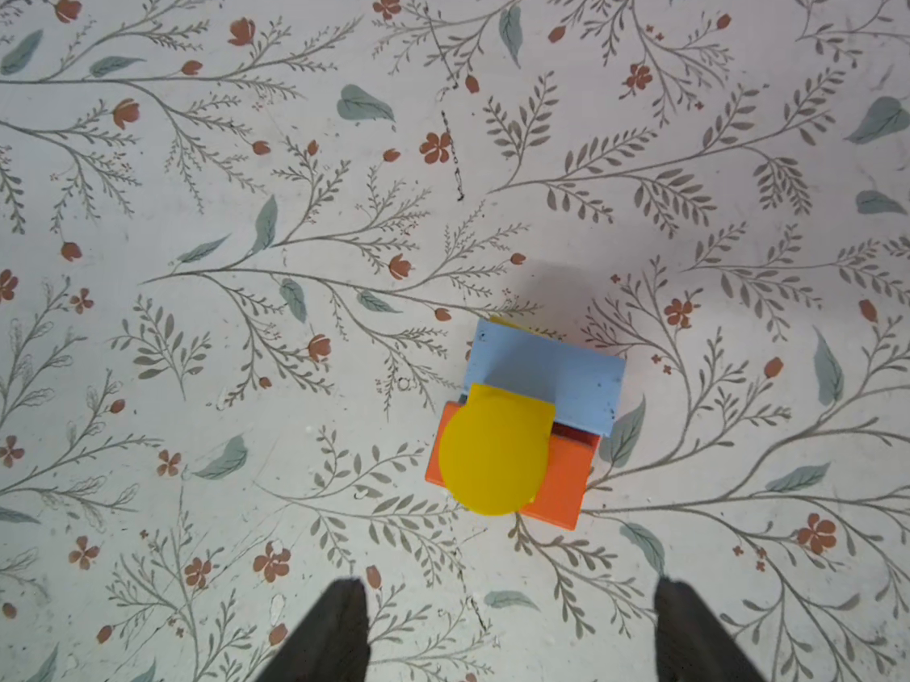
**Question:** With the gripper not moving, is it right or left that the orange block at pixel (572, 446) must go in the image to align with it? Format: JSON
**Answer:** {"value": "left"}

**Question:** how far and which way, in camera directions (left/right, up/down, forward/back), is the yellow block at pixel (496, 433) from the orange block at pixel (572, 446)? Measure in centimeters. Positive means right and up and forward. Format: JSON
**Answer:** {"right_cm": -2.7, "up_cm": 1.8, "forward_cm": -5.8}

